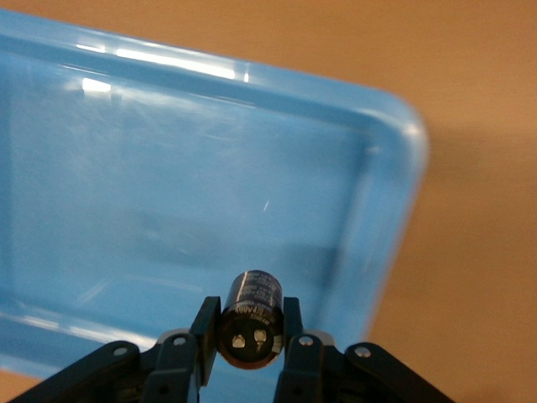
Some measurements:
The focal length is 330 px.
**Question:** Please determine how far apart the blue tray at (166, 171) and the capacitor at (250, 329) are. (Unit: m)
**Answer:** 0.14 m

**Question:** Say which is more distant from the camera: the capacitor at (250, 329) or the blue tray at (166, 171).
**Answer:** the blue tray

